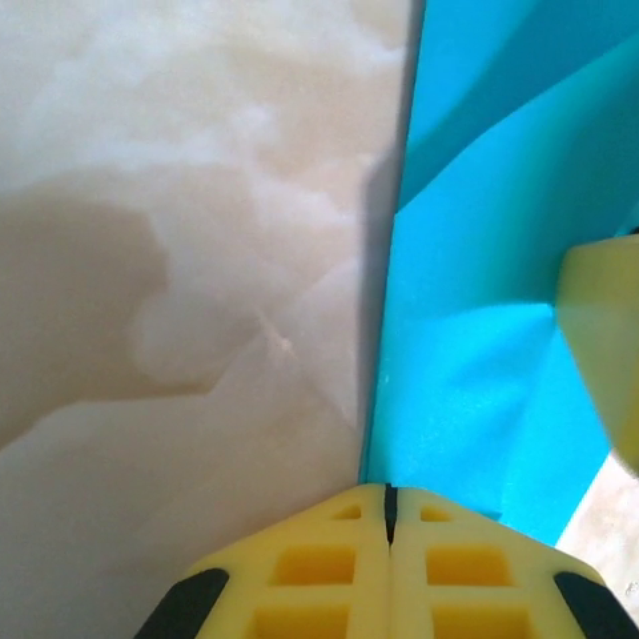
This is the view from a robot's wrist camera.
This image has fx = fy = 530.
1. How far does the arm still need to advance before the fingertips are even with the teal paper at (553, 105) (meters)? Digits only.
0.038
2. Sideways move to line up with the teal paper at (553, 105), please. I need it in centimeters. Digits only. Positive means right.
3.0
